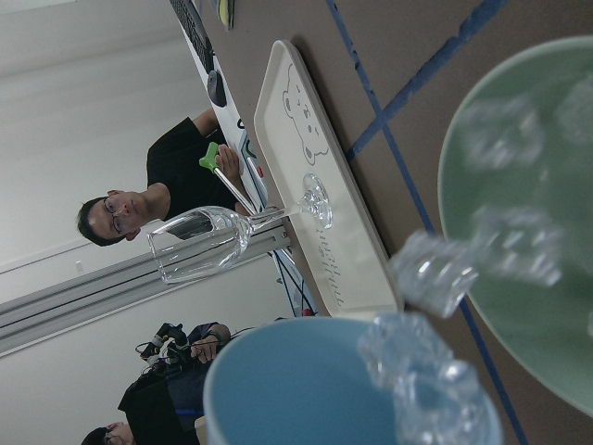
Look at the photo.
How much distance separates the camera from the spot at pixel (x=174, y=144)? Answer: 1.706 metres
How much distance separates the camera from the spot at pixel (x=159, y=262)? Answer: 0.451 metres
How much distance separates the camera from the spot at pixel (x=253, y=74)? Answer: 0.592 metres
